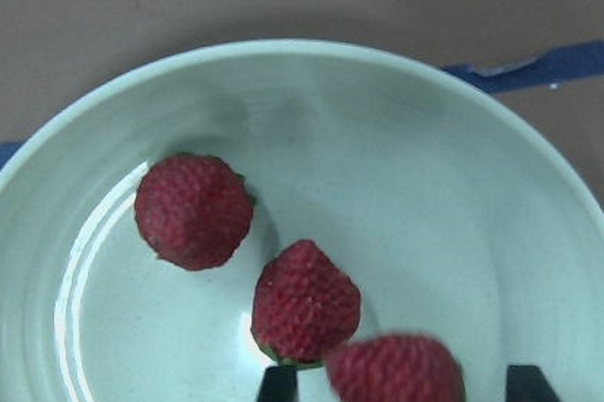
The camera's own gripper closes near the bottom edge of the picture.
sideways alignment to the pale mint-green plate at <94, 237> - 9 centimeters to the left.
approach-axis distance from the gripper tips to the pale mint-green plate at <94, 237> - 4 centimeters.
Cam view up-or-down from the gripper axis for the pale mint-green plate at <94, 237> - Up.
